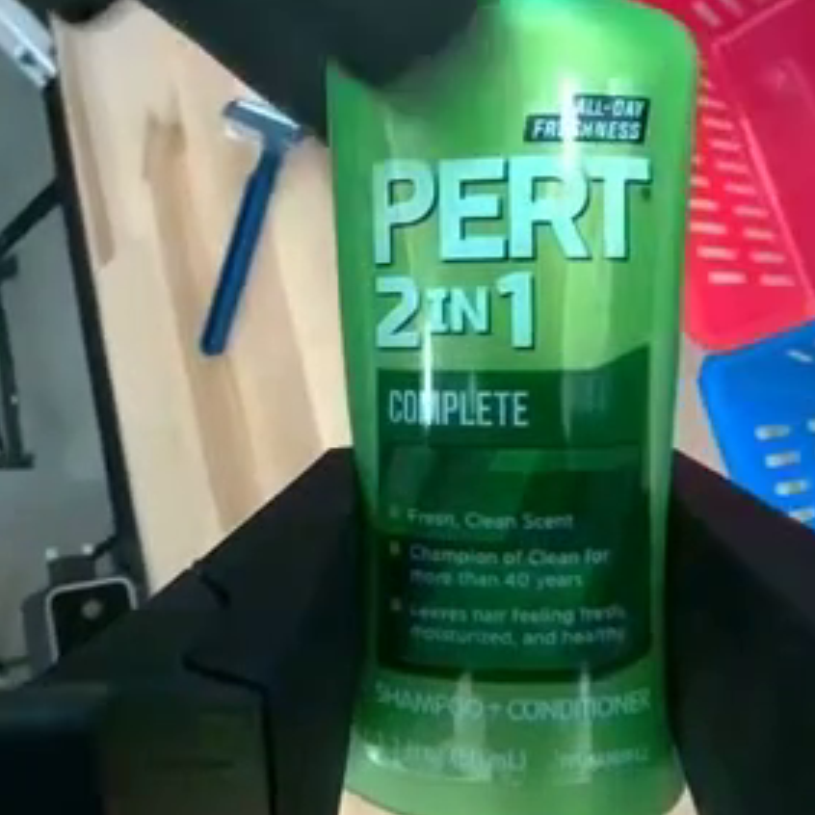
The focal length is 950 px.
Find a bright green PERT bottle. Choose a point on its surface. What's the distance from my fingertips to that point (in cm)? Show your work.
Where the fingertips would meet: pixel (517, 501), depth ≈ 10.9 cm
Bright green PERT bottle: pixel (507, 374), depth ≈ 8.3 cm
Forward = object depth - fingertip depth = 8.3 - 10.9 = -2.6 cm
Right of the fingertips ≈ -0.3 cm
Down from the fingertips ≈ -1.6 cm
Total distance = √(forward² + right² + down²) = √((-2.6)² + (-0.3)² + (-1.6)²) = 3.1 cm
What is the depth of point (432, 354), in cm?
8.5
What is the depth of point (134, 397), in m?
0.464
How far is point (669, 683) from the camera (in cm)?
9.1
